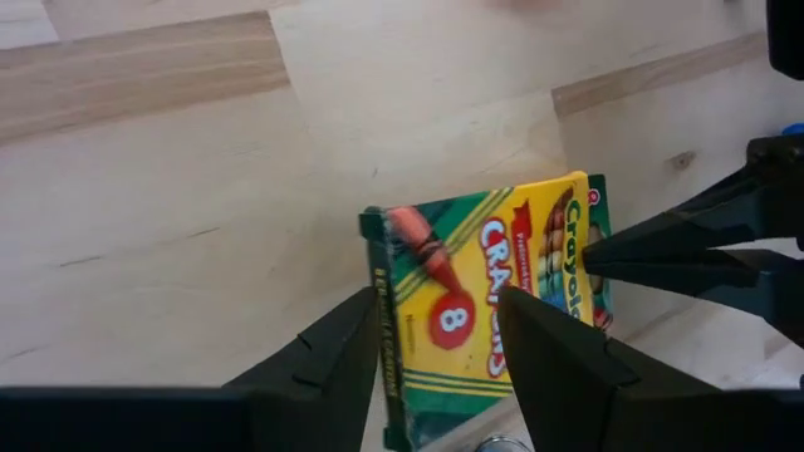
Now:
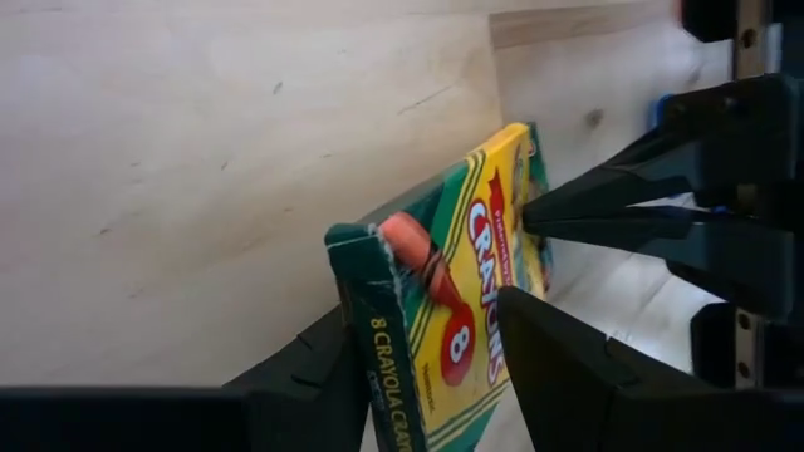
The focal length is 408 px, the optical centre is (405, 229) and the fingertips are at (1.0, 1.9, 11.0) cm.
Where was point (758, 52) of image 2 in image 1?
out of view
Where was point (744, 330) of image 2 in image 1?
out of view
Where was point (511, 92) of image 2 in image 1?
[578, 150]
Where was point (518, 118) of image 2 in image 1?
[579, 169]
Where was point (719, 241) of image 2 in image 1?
[790, 291]
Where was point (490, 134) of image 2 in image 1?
[540, 180]
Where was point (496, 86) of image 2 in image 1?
[562, 146]
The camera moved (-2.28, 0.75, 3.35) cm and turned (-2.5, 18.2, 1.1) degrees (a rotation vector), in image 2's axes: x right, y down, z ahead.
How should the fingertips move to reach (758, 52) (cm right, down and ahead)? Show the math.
In image 1: out of view, so can't triangulate
Estimated depth: about 13.0 cm
Right of the camera: about 11.4 cm
Down from the camera: about -5.7 cm
From the fingertips = (right, down, depth) - fingertips = (11.4, -5.7, 13.0) - (1.0, 1.9, 11.0) = (10.4, -7.6, 2.0) cm
Is that point where the fingertips would close? no
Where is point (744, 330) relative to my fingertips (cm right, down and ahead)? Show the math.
In image 1: out of view, so can't triangulate
Estimated depth: about 15.3 cm
Right of the camera: about 12.9 cm
Down from the camera: about 3.9 cm
From the fingertips = (right, down, depth) - fingertips = (12.9, 3.9, 15.3) - (1.0, 1.9, 11.0) = (11.9, 2.0, 4.3) cm
Is that point where the fingertips would close? no
